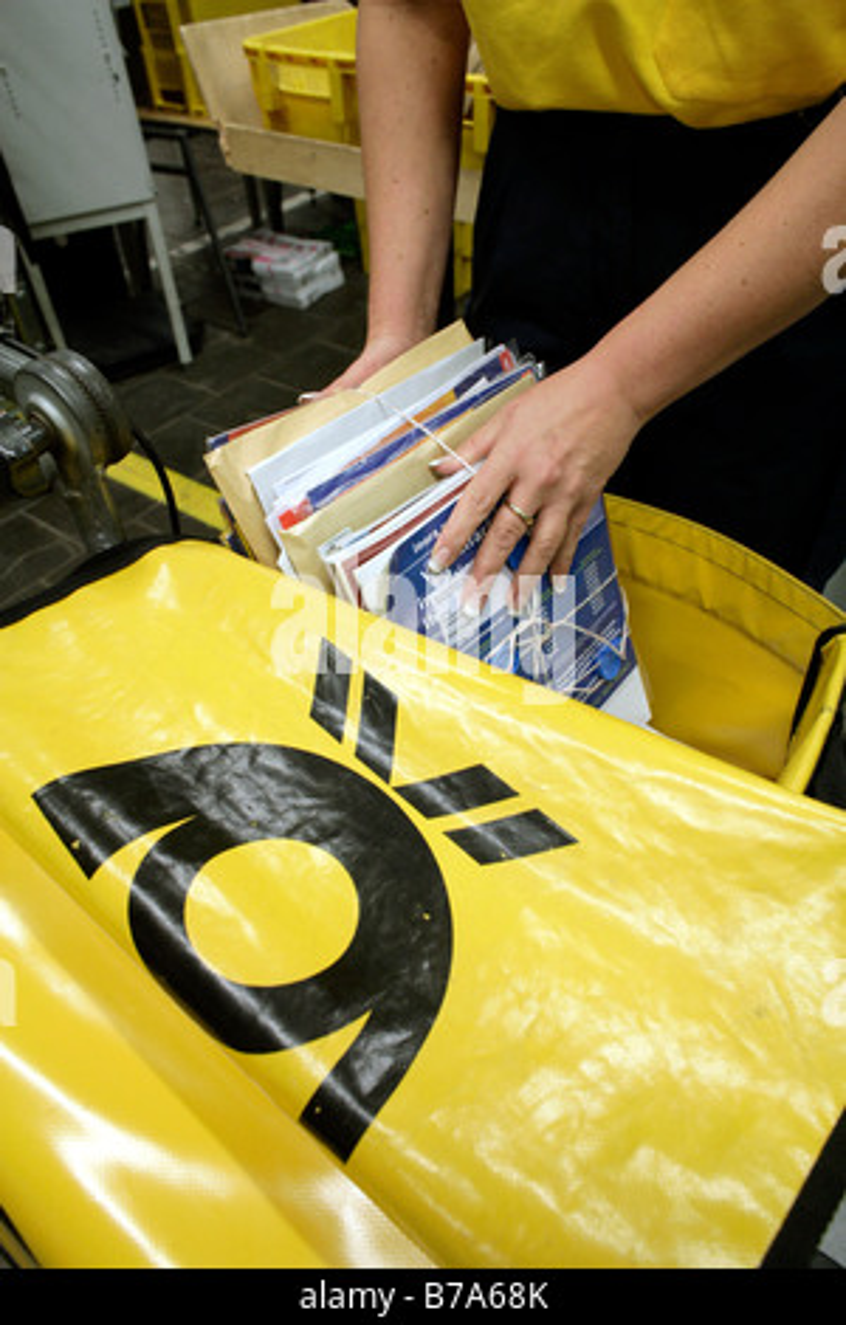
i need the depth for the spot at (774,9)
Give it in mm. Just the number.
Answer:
410
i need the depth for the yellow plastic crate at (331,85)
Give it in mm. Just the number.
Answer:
1441
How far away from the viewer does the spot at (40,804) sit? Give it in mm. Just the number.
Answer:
404
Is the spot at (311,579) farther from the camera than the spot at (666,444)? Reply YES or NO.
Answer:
NO
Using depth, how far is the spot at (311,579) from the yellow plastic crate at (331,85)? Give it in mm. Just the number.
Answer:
1306
